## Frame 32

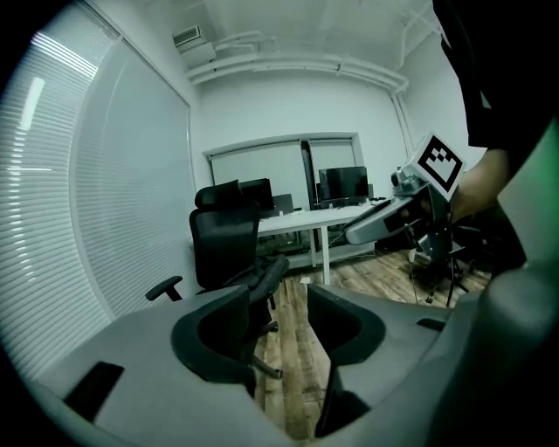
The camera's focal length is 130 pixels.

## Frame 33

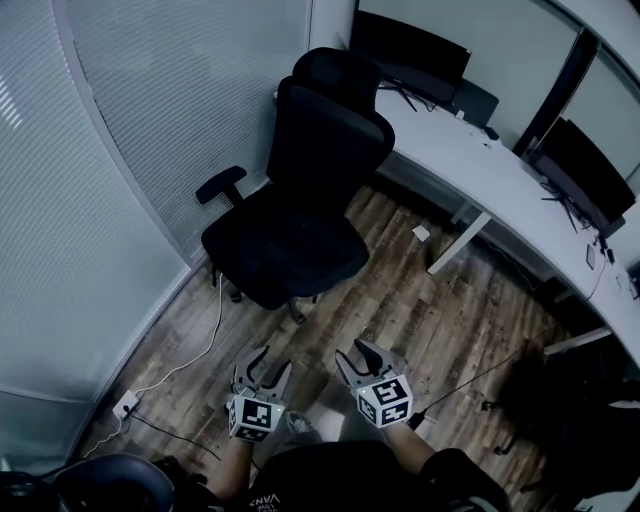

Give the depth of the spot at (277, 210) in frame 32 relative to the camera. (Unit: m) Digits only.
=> 1.71
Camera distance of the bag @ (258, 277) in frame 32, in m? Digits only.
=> 0.44
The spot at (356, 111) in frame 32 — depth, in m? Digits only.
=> 1.62
